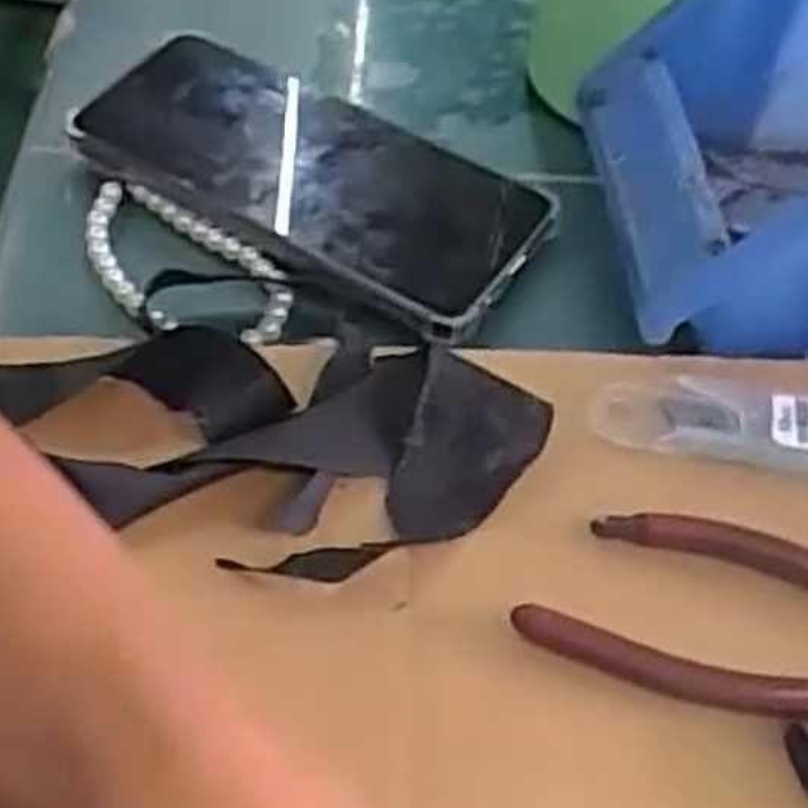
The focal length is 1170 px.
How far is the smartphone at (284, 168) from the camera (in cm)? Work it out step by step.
Opposite edges: (99, 92), (508, 283)
Real size across the line of sight ≈ 15.6 cm
Apparent size = sqrt((508 - 99)^2 + (283 - 92)^2) = 451 px
Distance from the camera = focal length * real size / apparent size = 1170 * 15.6 / 451 = 40.5 cm
